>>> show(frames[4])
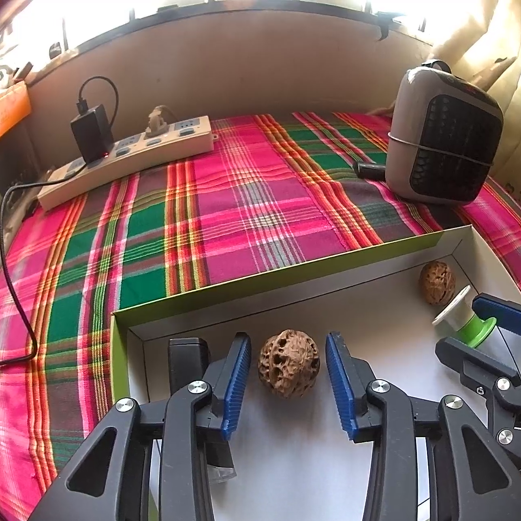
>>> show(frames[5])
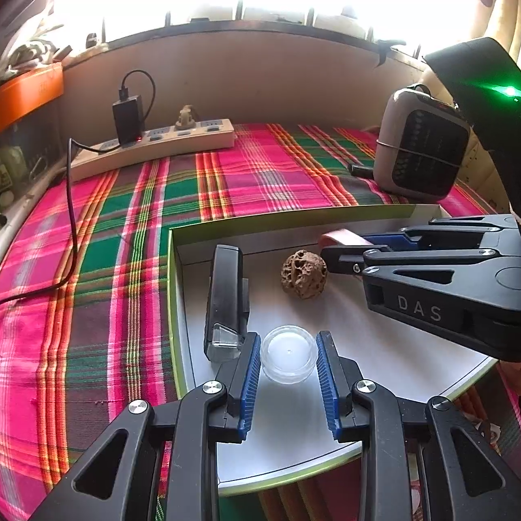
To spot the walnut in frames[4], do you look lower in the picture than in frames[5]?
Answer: yes
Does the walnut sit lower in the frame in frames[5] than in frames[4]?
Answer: no
